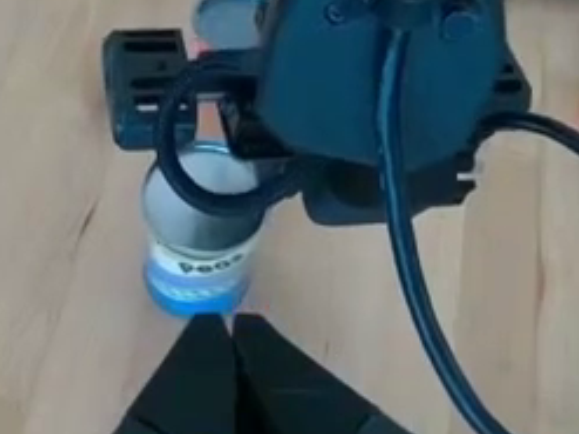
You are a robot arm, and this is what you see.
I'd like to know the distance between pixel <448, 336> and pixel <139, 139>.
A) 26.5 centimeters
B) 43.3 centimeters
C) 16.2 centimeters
A

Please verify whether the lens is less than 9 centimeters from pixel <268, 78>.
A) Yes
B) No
B

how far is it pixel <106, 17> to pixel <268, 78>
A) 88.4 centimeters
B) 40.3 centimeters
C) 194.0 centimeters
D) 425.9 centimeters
B

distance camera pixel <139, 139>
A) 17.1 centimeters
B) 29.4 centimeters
B

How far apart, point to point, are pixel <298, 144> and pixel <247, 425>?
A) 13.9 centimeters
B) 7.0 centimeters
A

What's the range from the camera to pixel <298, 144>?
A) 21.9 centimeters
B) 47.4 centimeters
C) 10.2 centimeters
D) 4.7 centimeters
A

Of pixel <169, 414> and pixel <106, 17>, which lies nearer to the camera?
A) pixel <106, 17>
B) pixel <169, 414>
B

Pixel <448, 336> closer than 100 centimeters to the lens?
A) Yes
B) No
A

